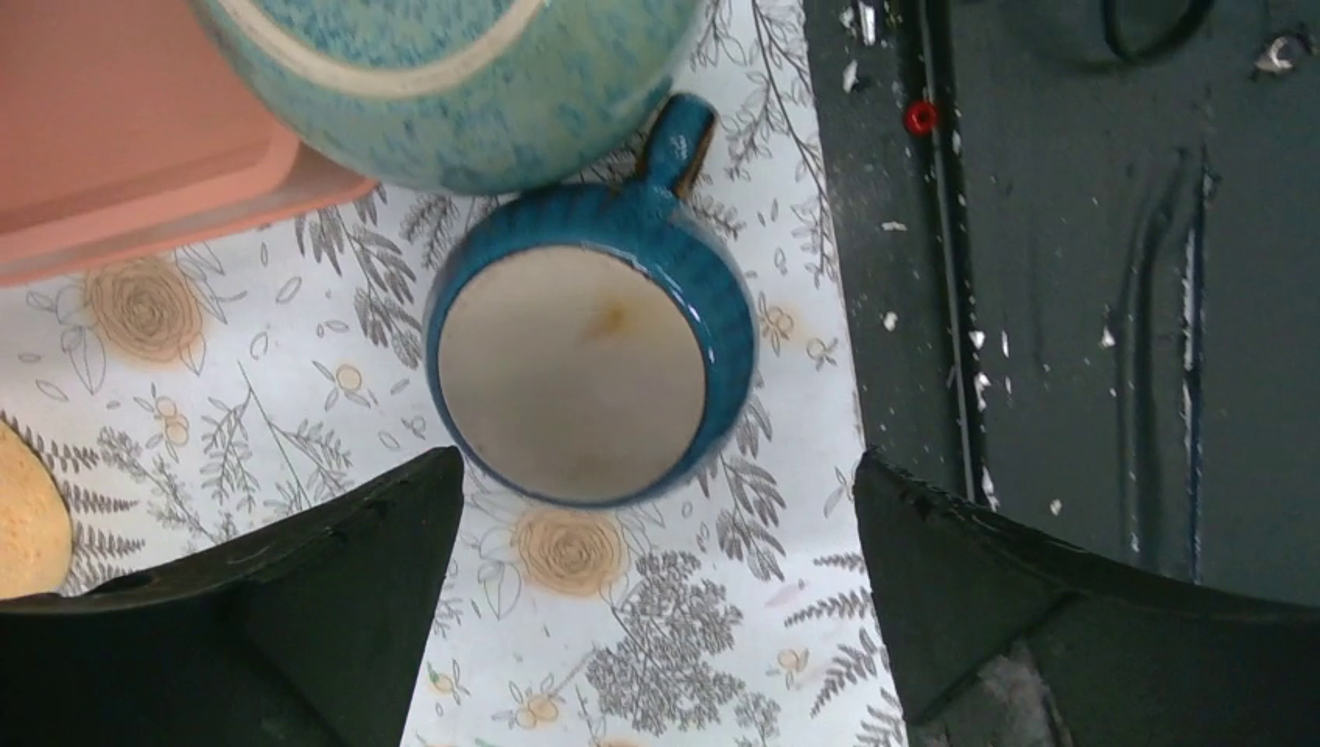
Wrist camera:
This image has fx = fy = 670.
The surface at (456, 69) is nine centimetres above the tabletop.
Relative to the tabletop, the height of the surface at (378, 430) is zero centimetres.
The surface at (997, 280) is zero centimetres above the tabletop.
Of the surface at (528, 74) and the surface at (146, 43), the surface at (146, 43) is lower.
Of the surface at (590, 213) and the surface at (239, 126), the surface at (590, 213) is higher.
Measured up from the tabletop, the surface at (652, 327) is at six centimetres.
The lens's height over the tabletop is twenty centimetres.
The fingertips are seven centimetres off the tabletop.
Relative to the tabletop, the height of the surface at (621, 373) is six centimetres.
